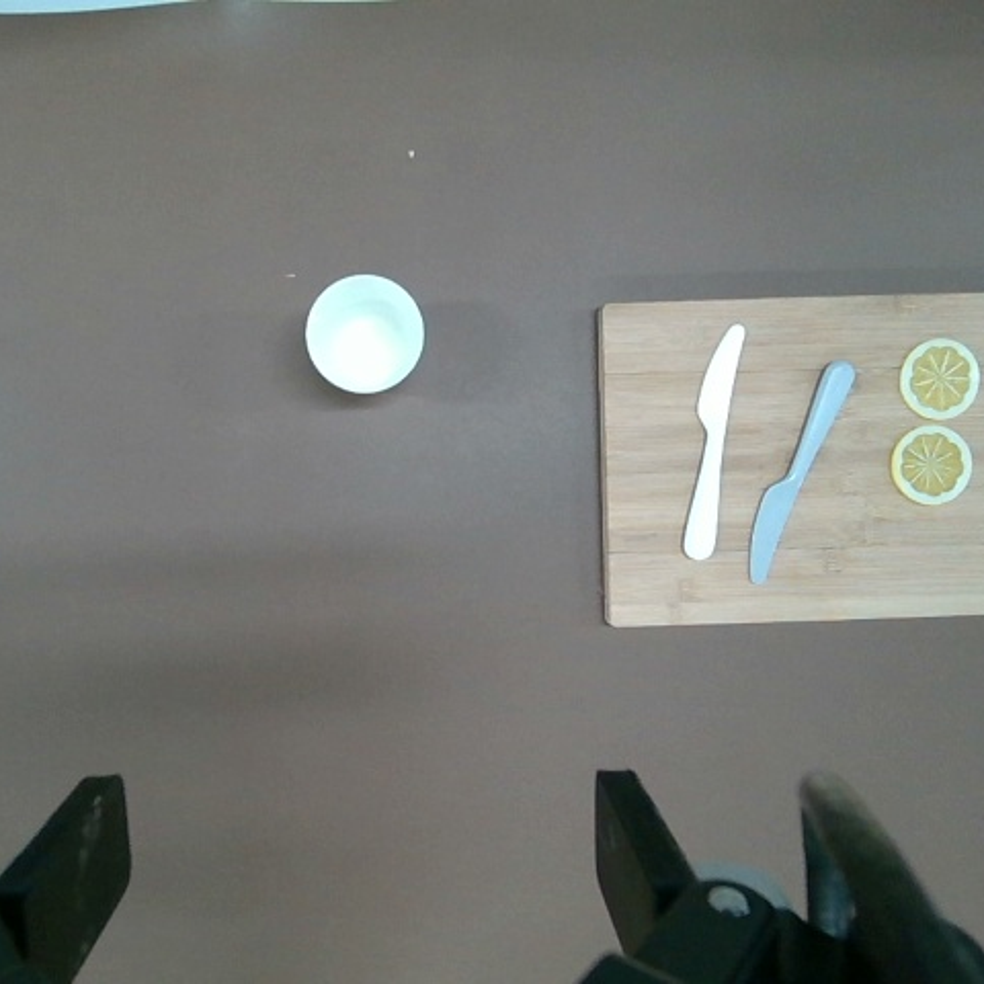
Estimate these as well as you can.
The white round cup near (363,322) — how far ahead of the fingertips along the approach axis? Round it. 0.40 m
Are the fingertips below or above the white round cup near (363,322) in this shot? below
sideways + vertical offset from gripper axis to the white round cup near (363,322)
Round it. left: 0.02 m and up: 0.13 m
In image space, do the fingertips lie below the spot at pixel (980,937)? no
